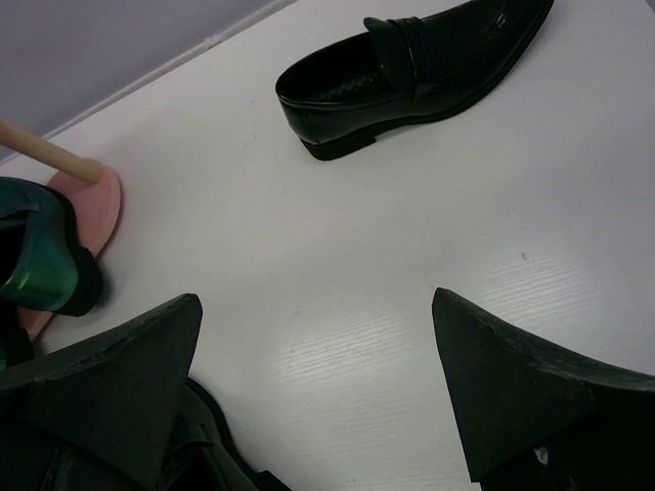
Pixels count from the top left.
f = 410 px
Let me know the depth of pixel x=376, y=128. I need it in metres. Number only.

0.446

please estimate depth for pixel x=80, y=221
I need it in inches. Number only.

23.1

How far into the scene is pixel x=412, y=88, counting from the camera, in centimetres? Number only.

39.8

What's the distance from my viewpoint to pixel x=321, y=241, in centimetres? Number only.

46.4

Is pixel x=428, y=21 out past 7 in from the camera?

Yes.

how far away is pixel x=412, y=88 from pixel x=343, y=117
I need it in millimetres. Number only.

74

